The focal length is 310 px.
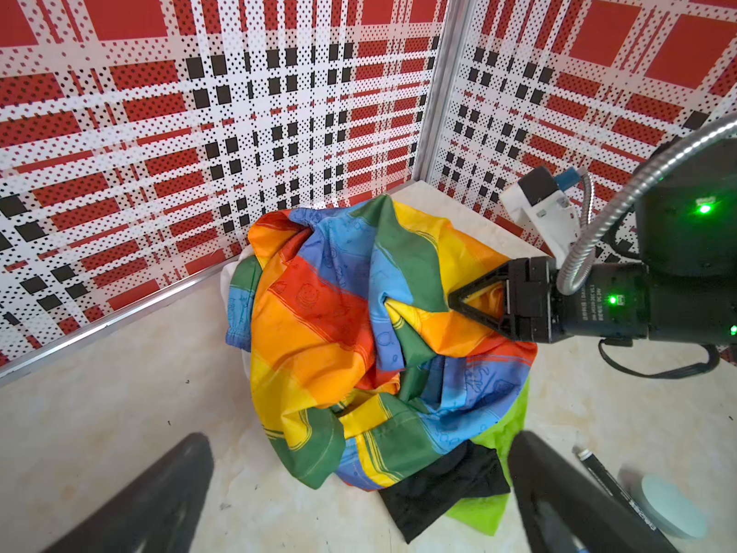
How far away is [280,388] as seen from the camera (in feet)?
0.90

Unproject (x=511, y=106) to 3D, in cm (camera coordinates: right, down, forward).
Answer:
(28.3, -31.6, 62.1)

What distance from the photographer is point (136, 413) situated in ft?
1.17

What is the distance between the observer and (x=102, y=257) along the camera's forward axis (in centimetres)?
42.0

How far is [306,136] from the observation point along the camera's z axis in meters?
0.55

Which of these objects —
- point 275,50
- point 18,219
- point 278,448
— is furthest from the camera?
point 275,50

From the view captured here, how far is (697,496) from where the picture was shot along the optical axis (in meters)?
0.38

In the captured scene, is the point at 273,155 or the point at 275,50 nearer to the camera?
the point at 275,50

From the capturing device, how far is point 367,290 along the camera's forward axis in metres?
0.34

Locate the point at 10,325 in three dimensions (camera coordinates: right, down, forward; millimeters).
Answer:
(-464, 58, 385)

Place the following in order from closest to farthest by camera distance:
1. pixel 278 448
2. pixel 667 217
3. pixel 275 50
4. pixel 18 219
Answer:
pixel 667 217 < pixel 278 448 < pixel 18 219 < pixel 275 50

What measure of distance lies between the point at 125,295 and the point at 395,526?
48.4cm

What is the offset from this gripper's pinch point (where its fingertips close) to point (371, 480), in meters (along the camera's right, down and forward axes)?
(0.007, 0.135, 0.209)

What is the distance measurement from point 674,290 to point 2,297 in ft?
2.19

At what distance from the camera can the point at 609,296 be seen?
0.23 meters

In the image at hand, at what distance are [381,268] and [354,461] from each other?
0.18 meters

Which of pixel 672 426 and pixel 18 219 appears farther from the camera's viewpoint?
pixel 672 426

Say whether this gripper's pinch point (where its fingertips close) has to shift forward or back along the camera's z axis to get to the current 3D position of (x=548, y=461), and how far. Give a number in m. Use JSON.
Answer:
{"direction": "back", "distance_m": 0.017}

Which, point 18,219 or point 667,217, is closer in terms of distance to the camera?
point 667,217

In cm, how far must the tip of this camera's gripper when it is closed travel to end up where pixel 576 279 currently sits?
22.2

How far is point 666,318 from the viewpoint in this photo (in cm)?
21.5

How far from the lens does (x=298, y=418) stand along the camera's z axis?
0.872 feet

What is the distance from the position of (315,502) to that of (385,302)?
20.9 centimetres

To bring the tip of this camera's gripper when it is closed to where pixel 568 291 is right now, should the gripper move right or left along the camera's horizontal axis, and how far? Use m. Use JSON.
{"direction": "right", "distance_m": 0.155}

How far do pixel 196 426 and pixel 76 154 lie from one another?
320mm

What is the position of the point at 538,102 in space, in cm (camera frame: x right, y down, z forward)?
(31.7, -30.5, 58.6)
